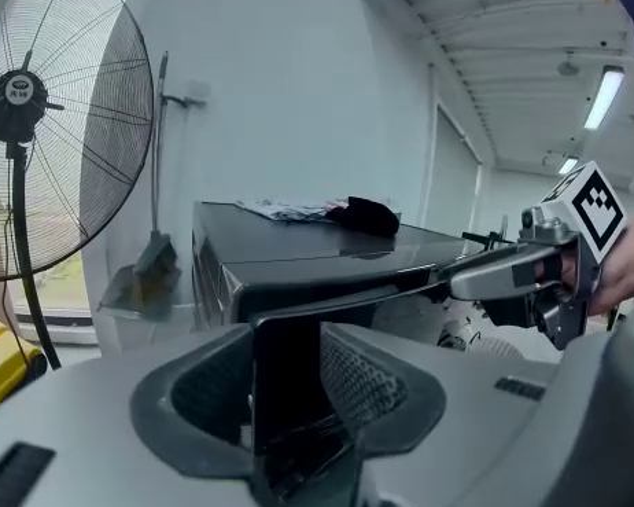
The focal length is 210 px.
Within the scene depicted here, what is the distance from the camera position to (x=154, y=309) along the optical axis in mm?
497

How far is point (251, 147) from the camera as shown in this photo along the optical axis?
2.526 feet

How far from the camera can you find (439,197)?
2.53 metres

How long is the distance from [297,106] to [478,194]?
530.8 centimetres

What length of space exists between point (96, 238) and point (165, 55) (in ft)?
2.28

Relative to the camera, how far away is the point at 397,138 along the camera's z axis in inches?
57.32

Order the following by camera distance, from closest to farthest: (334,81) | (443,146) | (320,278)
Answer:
(320,278)
(334,81)
(443,146)

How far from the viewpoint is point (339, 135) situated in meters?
1.06

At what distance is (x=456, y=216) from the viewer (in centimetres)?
330.3

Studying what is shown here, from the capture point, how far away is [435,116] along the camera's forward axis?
5.879 feet

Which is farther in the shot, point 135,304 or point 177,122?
point 177,122

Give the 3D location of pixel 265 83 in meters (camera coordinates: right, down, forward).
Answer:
(-0.206, -0.739, 0.703)

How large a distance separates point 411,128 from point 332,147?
1030mm

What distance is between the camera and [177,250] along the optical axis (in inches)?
27.52

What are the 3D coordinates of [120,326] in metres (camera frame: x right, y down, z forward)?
(-0.594, 0.254, 0.471)

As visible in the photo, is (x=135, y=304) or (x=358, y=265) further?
(x=135, y=304)

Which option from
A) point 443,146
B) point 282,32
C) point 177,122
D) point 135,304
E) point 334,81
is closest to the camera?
point 135,304

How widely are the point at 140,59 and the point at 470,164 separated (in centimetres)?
496.9

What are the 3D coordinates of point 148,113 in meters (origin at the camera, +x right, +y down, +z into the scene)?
(-0.557, -0.460, 0.459)

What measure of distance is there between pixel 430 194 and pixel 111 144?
8.976 ft

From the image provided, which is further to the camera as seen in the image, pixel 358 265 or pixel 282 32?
pixel 282 32

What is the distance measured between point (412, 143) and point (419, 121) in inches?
11.04

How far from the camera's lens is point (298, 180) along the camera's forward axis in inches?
38.36
